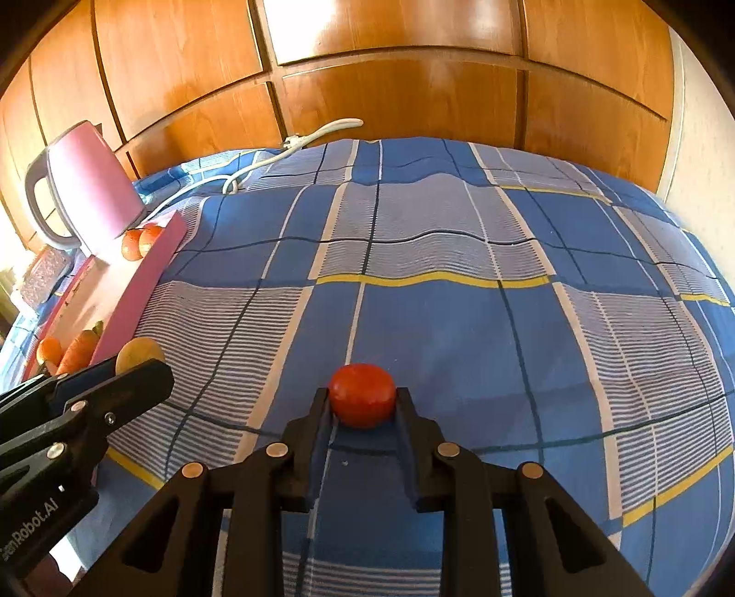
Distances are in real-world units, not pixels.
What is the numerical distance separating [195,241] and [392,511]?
0.30 meters

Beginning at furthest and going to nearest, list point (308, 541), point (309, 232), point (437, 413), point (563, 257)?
point (309, 232) → point (563, 257) → point (437, 413) → point (308, 541)

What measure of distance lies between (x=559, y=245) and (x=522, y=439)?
171 mm

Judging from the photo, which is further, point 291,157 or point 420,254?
point 291,157

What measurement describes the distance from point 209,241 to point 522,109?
482mm

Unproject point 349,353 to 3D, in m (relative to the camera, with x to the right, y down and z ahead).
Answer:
(-0.006, 0.017, 0.149)

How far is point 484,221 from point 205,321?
0.763 ft

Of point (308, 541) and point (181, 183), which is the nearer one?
point (308, 541)

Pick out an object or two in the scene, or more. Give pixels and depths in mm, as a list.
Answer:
- round red tomato-like fruit [363, 395]: 108 mm

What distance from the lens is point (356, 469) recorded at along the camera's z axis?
0.11 metres

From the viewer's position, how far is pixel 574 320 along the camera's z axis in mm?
134

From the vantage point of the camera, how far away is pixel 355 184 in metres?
0.27

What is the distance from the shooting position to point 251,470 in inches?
2.61

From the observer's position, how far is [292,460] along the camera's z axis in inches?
2.93

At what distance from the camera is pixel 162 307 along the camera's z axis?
0.20 metres

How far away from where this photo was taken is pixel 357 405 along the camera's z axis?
0.11 meters

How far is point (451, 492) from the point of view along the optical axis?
6.2 centimetres

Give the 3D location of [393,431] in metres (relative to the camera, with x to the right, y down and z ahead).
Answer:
(0.014, 0.048, 0.116)
